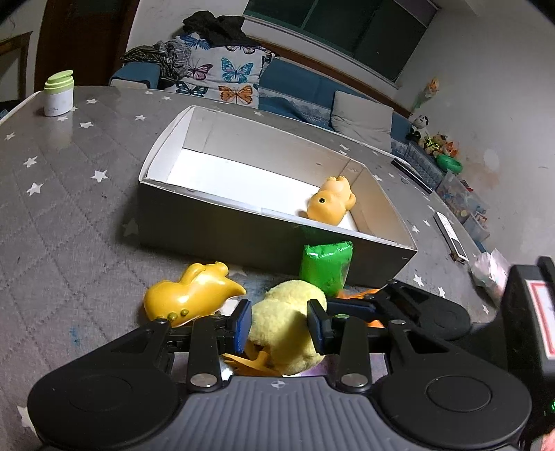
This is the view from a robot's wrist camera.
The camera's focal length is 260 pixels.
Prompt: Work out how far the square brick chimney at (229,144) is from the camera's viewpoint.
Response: I can't see the square brick chimney here.

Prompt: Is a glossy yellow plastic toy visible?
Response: Yes

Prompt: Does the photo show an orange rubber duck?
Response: Yes

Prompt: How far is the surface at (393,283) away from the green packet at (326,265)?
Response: Close to 6.0 cm.

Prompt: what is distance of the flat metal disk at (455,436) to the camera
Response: I can't see the flat metal disk here.

